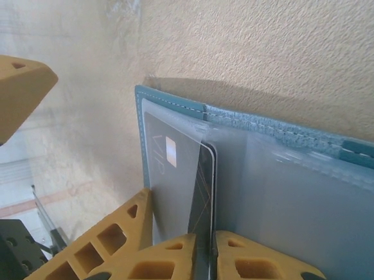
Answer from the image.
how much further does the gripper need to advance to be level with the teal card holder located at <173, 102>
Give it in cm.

3.5

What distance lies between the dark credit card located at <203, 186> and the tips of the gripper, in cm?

2.1

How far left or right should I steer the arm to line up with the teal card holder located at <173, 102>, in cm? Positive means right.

-1.4

